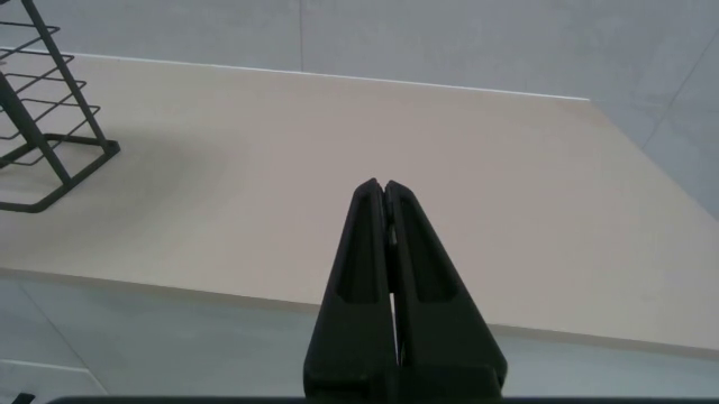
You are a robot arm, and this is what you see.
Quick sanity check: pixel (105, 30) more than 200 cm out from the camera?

No.

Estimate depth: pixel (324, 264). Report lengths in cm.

Its depth is about 37.1 cm.

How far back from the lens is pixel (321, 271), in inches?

Pixel (321, 271) sits about 14.4 in away.

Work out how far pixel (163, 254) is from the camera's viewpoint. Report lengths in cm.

About 37.7 cm.

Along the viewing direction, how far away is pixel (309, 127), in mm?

Close to 570 mm.

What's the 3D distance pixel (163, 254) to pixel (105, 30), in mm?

Roughly 696 mm.

